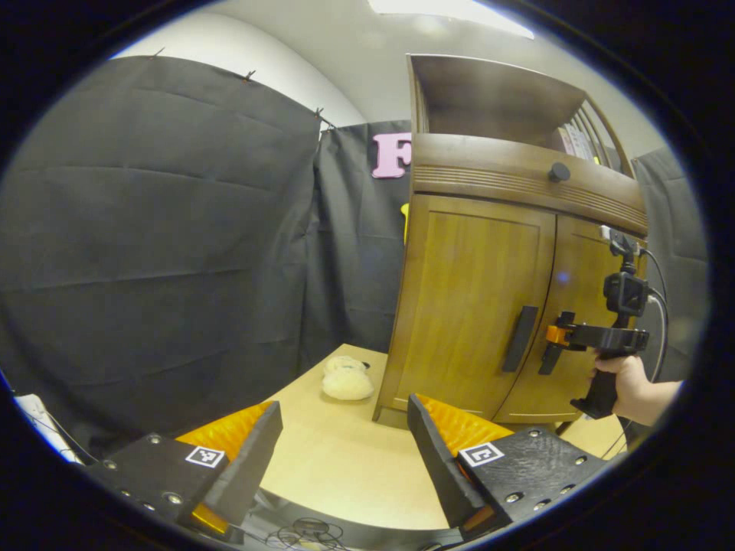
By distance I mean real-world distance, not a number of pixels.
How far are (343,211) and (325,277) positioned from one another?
40.5 centimetres

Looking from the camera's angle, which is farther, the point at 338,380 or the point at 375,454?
the point at 338,380

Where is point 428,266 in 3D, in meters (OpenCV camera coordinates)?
(0.112, -0.018, 0.438)

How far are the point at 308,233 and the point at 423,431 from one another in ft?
4.171

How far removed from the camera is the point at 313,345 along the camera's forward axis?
127.3 centimetres

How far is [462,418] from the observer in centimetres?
10.5

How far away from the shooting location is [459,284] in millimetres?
420

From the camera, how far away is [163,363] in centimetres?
58.7

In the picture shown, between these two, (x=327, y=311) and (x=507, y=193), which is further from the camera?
(x=327, y=311)

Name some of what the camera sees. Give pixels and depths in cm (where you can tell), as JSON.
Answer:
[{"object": "pale table", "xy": [338, 467]}, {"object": "fluffy slipper", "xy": [347, 380], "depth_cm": 61.3}, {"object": "wooden shoe cabinet", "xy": [506, 282], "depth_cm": 39.1}]

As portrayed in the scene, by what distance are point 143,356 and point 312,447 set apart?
0.660m

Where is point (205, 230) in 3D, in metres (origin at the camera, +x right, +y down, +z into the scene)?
(-0.585, -0.193, 0.738)

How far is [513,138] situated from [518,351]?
777 mm

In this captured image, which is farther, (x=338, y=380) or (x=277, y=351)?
(x=277, y=351)

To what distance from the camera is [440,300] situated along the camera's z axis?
1.426 feet

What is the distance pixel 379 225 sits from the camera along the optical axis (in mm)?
1165

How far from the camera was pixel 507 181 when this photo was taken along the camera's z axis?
1.240 feet

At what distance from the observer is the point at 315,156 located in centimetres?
128.3
